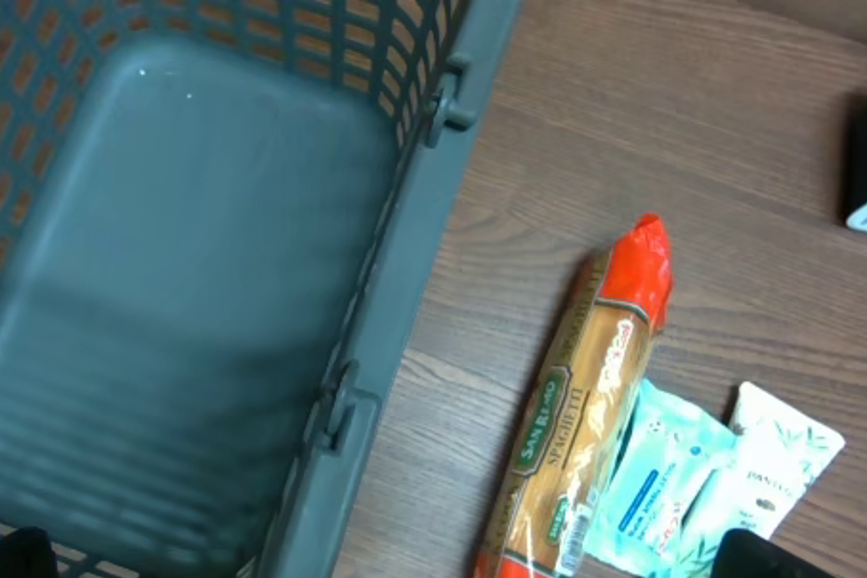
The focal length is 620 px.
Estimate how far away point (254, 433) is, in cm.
42.2
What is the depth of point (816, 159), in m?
0.500
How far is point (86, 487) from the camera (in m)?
0.413
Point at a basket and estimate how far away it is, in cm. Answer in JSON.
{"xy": [109, 197], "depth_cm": 44.3}
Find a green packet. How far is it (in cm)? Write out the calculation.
Pixel: (678, 441)
Edge pixels: (629, 571), (692, 403)
Span in pixels = sqrt((692 - 629)^2 + (571 - 403)^2) = 179 px
Physical span ≈ 12.4 cm
Depth = focal length * physical span / span in pixels = 620 * 12.4 / 179 = 42.9 cm
